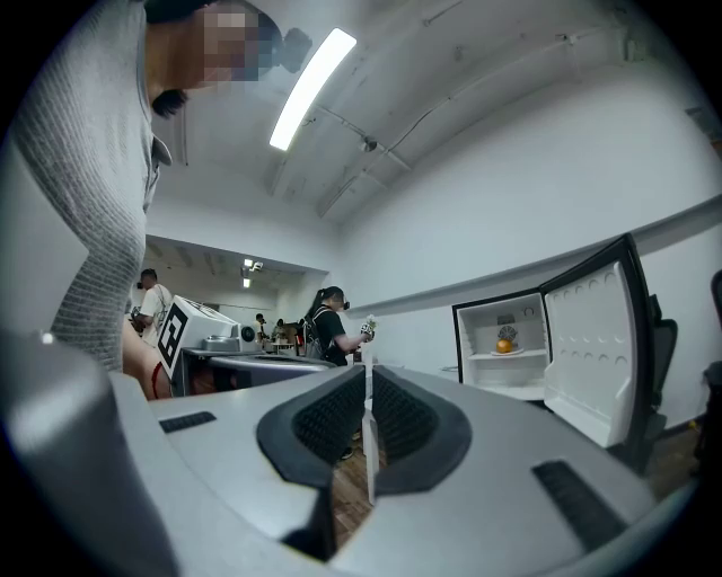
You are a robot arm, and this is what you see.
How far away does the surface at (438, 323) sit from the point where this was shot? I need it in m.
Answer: 1.57 m
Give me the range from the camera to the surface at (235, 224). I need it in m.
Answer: 2.07 m
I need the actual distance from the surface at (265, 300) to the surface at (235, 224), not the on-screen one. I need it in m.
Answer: 3.45 m
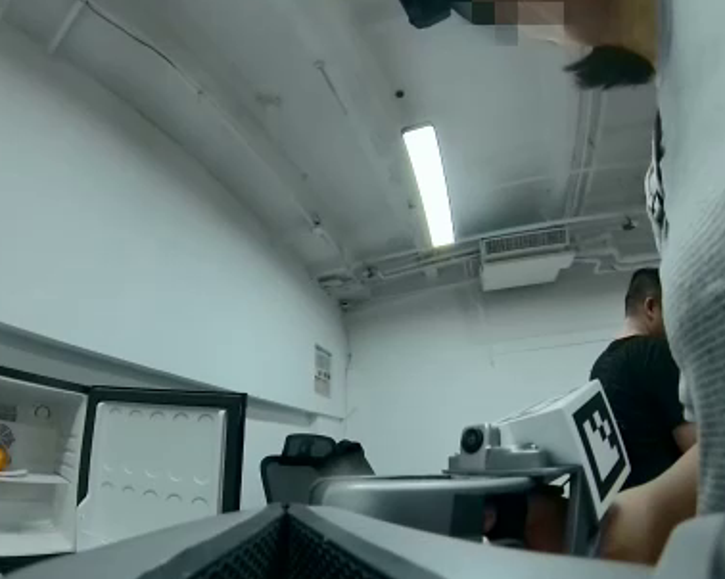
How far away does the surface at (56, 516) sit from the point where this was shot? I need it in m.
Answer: 0.33 m
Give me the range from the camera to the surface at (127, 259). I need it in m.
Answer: 1.25 m
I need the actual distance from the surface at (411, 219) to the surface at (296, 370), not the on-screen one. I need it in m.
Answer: 1.90 m
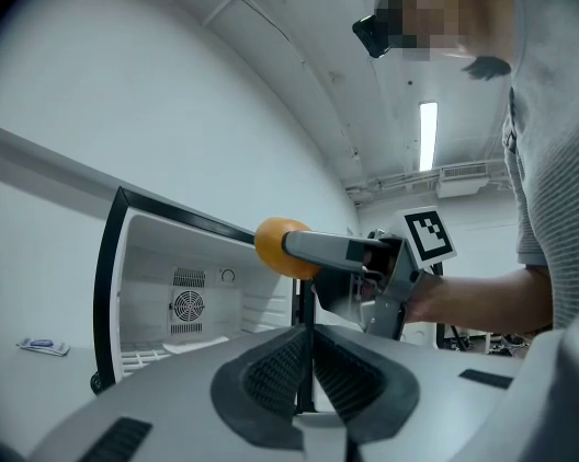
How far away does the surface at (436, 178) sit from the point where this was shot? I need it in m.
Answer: 2.45 m
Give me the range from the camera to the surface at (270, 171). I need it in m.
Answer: 1.41 m
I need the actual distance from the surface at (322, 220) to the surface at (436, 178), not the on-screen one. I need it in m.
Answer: 2.61 m
